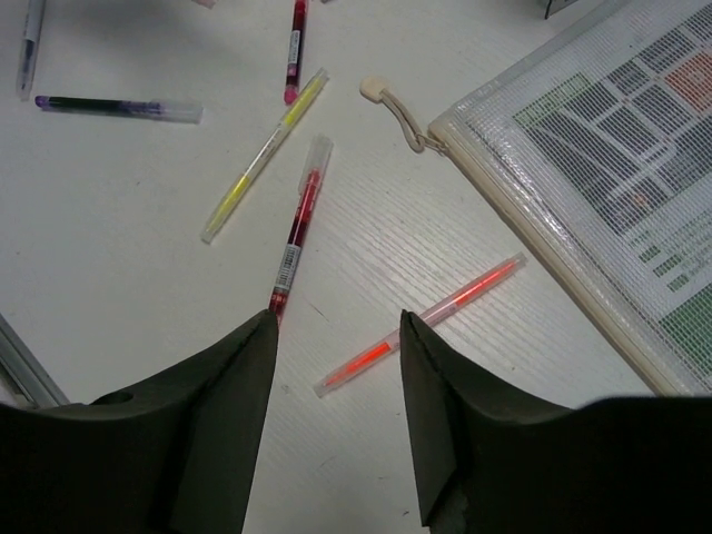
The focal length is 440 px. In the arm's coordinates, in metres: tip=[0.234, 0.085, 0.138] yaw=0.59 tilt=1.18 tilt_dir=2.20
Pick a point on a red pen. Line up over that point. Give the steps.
Red pen: at (319, 152)
Going straight down, the gripper lands at: (367, 358)
Error right in the image ≈ -0.032 m
Error up in the image ≈ 0.139 m
Image right, in the arm's axes = (cos(yaw), sin(yaw)) = (cos(0.59), sin(0.59)) = (0.831, 0.556)
Image up, in the arm's axes = (-sin(yaw), cos(yaw)) = (-0.556, 0.831)
Move = error right × image right + error up × image up = -0.032 × (0.831, 0.556) + 0.139 × (-0.556, 0.831) = (-0.104, 0.098) m
Goal = tip + move = (0.234, 0.085) + (-0.104, 0.098) = (0.130, 0.183) m
Distance to move = √((-0.104)² + 0.098²) = 0.143 m
Lined up before the move (within 0.02 m)? 0.143 ≥ 0.02, so no
